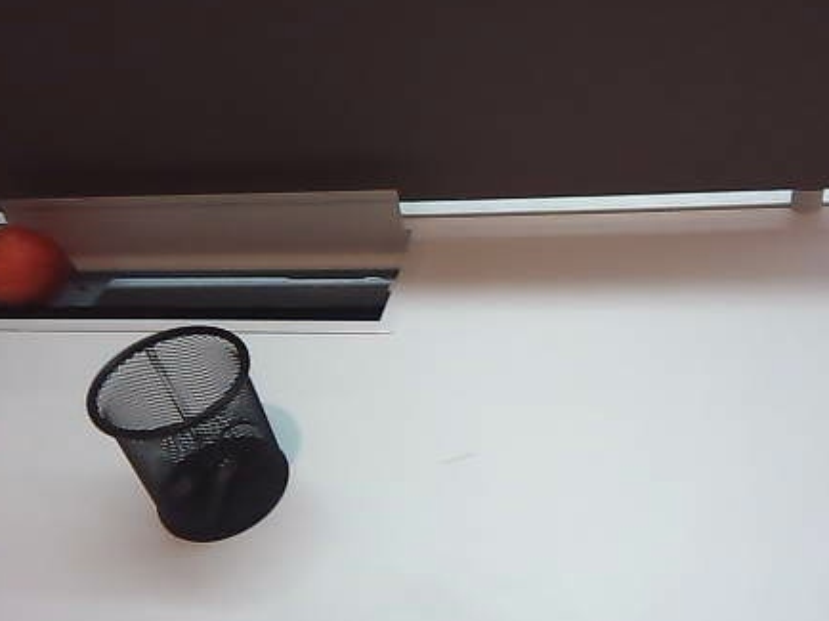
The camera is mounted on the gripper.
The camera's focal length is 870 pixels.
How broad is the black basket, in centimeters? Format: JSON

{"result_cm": 8.0}

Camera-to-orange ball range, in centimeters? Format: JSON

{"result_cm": 72.5}

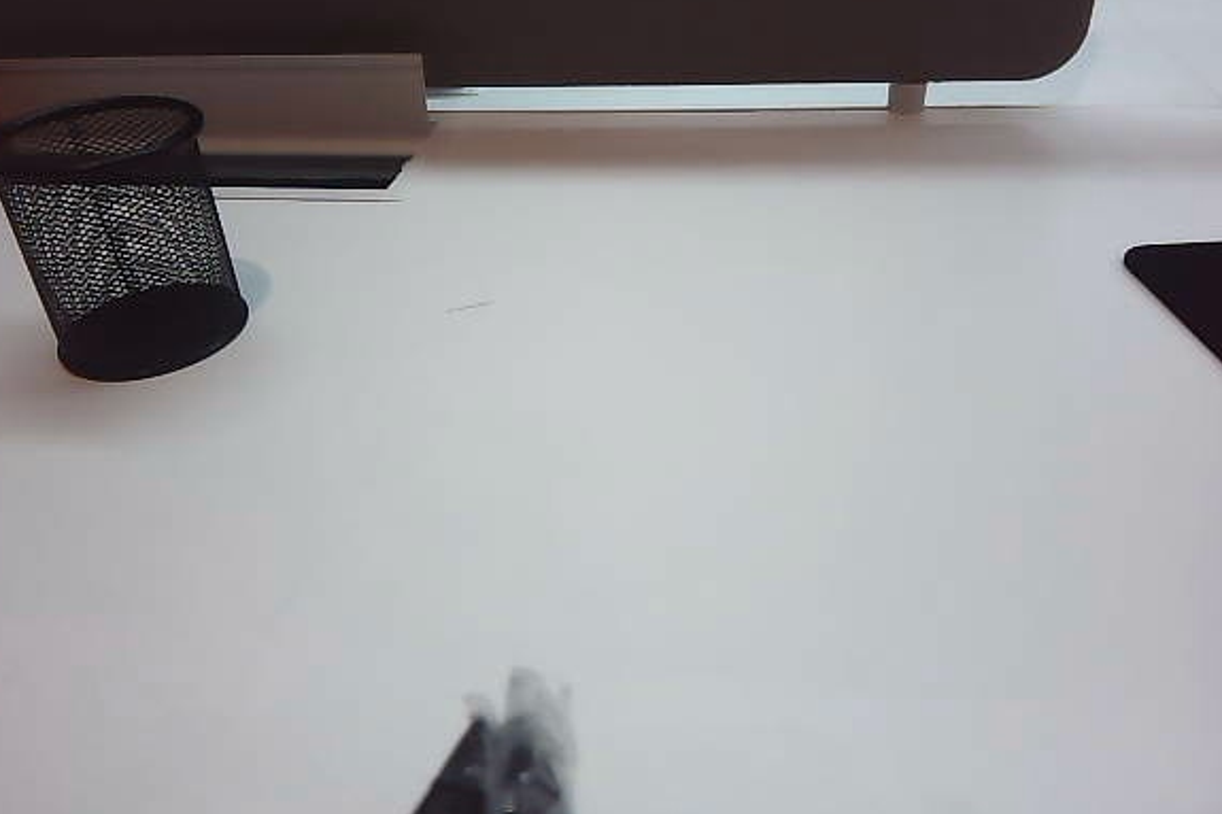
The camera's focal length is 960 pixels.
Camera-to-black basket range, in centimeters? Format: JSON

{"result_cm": 38.4}

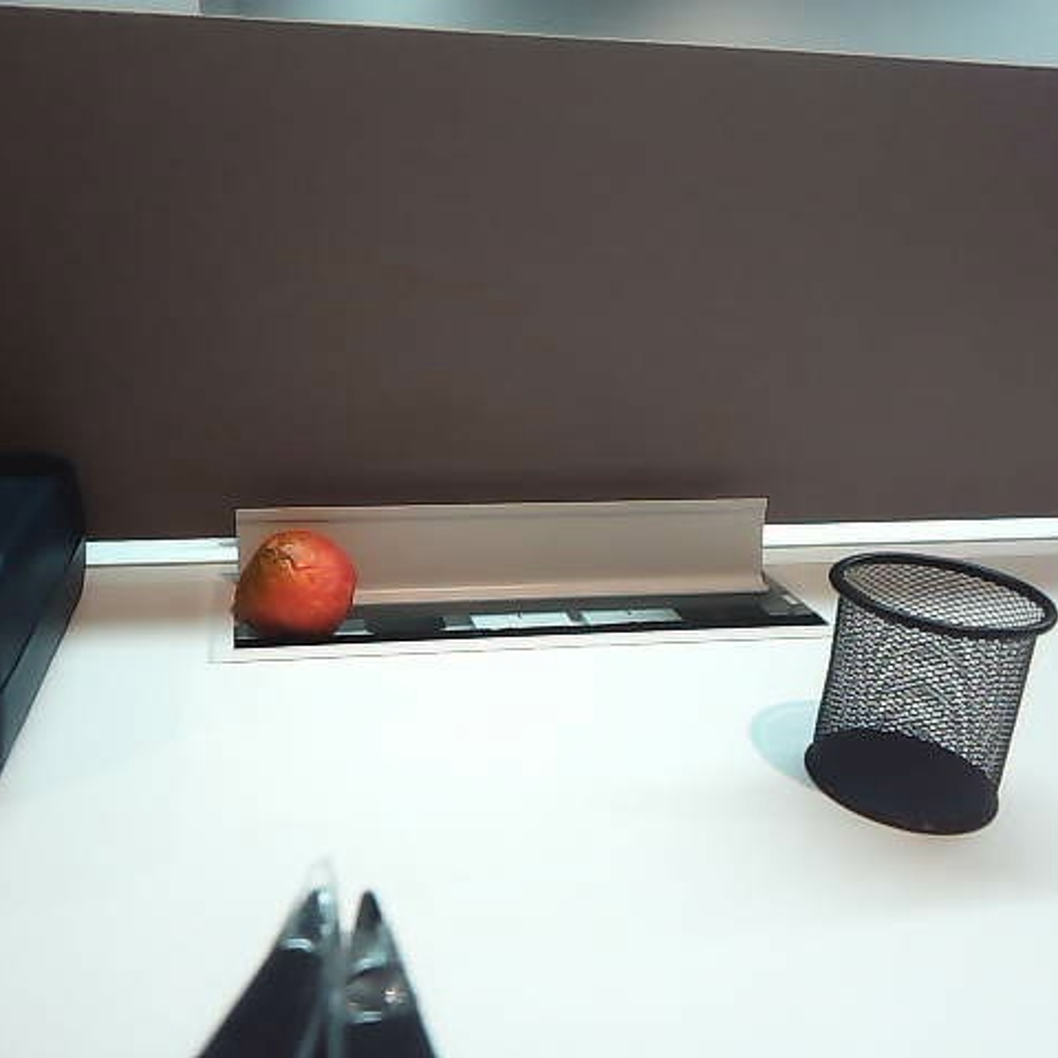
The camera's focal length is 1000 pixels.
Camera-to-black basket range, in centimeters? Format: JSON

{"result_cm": 41.0}

